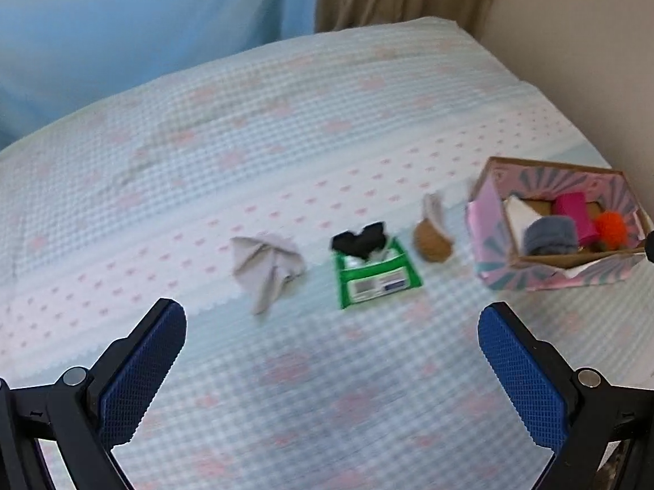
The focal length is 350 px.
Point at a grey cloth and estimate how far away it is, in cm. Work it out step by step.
Position in the image: (266, 268)
Opposite edges: (237, 281), (298, 251)
Size in the image = sqrt((298 - 237)^2 + (281 - 251)^2) = 68 px
Real size ≈ 9.5 cm
Distance from the camera = focal length * real size / size in the image = 350 * 9.5 / 68 = 48.9 cm
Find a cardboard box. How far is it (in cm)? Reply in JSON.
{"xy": [499, 267], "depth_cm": 44.0}
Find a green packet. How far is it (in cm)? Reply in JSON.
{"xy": [377, 280], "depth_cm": 45.0}
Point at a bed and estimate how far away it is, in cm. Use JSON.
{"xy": [198, 175], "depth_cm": 55.4}
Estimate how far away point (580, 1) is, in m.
0.63
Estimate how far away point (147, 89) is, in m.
0.64
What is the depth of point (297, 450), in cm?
33.9
